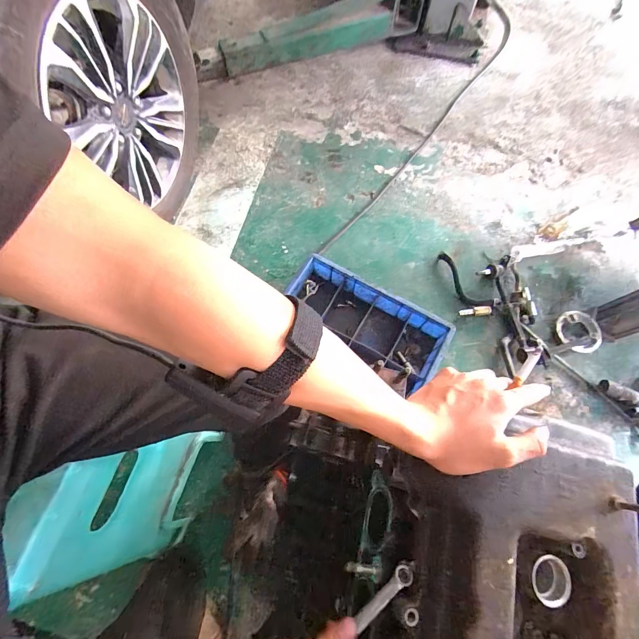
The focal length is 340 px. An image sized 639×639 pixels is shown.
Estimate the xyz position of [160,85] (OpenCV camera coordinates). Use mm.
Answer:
(-399, -588, 855)

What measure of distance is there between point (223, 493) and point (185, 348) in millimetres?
773

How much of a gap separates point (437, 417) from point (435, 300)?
0.778 m

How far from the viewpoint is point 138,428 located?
417mm

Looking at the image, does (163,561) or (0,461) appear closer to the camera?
(0,461)

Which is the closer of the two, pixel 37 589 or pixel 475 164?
pixel 37 589

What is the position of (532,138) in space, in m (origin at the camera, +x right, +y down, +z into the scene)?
(0.786, -0.665, 1.253)

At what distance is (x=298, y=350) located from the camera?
189mm

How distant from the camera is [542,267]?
1048 mm

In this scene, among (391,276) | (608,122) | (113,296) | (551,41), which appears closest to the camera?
(113,296)

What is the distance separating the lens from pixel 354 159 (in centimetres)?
116.5

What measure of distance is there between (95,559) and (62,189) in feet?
1.969

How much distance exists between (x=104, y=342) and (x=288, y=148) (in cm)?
97.8

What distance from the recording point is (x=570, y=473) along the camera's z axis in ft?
0.960

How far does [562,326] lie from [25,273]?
115.8 cm

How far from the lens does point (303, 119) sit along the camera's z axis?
47.73 inches

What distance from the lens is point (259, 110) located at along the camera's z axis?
4.032 feet

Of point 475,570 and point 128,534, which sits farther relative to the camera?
point 128,534

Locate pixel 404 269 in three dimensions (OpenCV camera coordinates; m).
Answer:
(0.259, -0.150, 1.031)

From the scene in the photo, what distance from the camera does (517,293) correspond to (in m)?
0.975

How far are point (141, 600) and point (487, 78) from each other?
1998mm

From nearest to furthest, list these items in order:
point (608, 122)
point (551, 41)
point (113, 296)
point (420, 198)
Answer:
point (113, 296)
point (420, 198)
point (608, 122)
point (551, 41)

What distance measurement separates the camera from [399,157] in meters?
1.169
